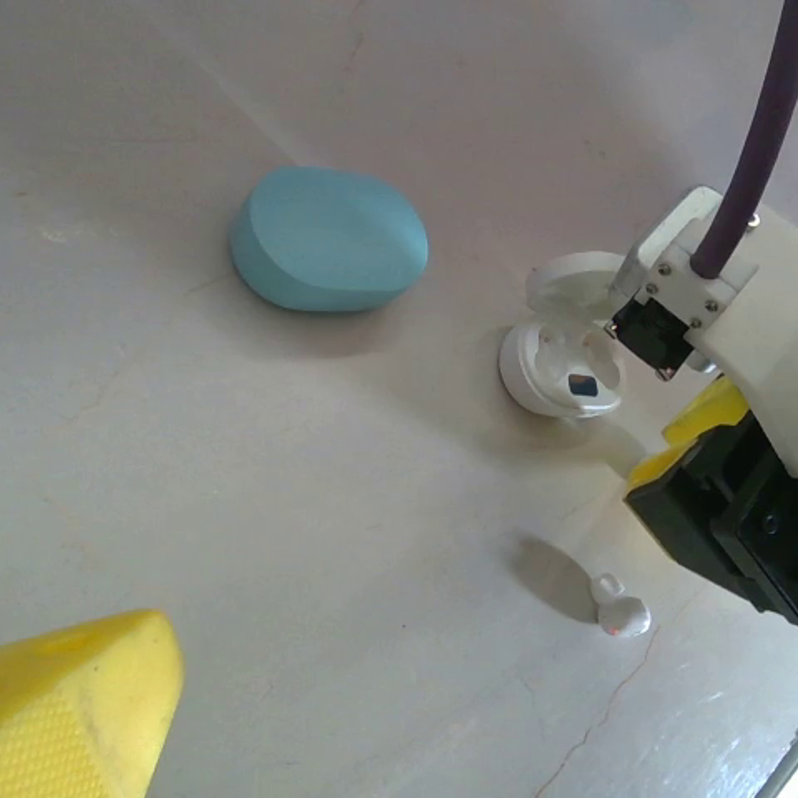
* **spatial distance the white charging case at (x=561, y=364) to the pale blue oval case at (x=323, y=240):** 10 cm
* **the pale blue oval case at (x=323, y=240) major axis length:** 6 cm
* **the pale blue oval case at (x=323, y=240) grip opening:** 4 cm
